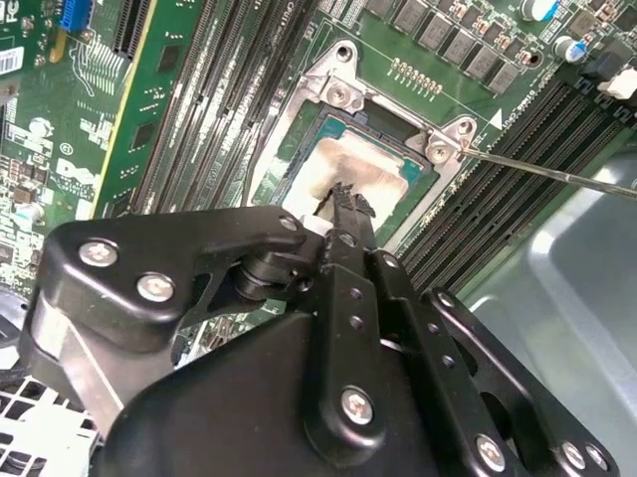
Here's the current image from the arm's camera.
<question>Tell me the distance from the viewpoint to the cpu at (369, 166). Roughly is fine.</question>
<answer>approx. 16 cm</answer>
<question>What's the distance between point (253, 38) and the cpu at (369, 166)? Roughly is fine.</question>
<answer>approx. 6 cm</answer>
<question>quick check: point (445, 182) or point (205, 20) closer to cam?</question>
<answer>point (205, 20)</answer>
<question>From the camera, how far is point (151, 338)? Roughly is fine.</question>
<answer>approx. 7 cm</answer>
<question>how far away is point (151, 338) from point (163, 453)
Roughly is fine.</question>
<answer>approx. 2 cm</answer>
<question>If you measured from the camera, would point (462, 115) or point (163, 453) be closer?</question>
<answer>point (163, 453)</answer>
